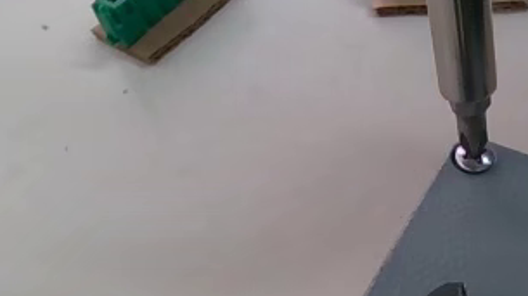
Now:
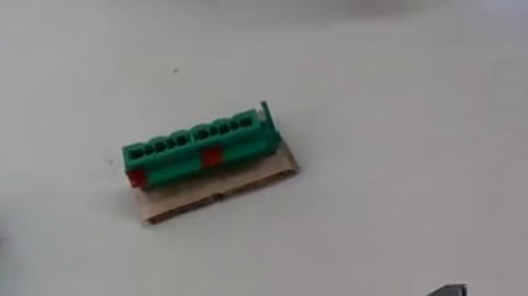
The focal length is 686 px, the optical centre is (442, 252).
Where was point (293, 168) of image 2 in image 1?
[526, 2]
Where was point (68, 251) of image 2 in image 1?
[294, 21]
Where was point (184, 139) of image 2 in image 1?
out of view
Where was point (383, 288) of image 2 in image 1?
out of view
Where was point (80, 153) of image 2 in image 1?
out of view
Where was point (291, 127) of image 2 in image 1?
out of view
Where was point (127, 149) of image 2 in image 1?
out of view
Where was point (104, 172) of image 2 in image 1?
out of view
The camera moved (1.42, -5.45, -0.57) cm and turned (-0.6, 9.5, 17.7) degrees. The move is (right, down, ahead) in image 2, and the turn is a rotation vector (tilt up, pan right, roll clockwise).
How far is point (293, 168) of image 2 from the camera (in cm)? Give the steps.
In image 1: (526, 2)
Lens distortion: small
Without the rotation = (526, 2) rotated by (0.6, -9.5, -17.7) degrees = (332, -3)
Shift in y = -3 - 168 = -171 px
Pixels from centre = -3 - 252 = -255 px
Depth = (focal length * move down - pixels from centre * move ahead) / shift = (686 * (-5.45) - (-255) * (-0.57)) / (-171) = (-3738.7 - 145.35) / (-171) = -3884.05 / (-171) = 22.7 cm
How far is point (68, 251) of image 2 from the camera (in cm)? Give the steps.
In image 1: (294, 21)
Lens distortion: too large to triangulate
Depth: about 21.8 cm
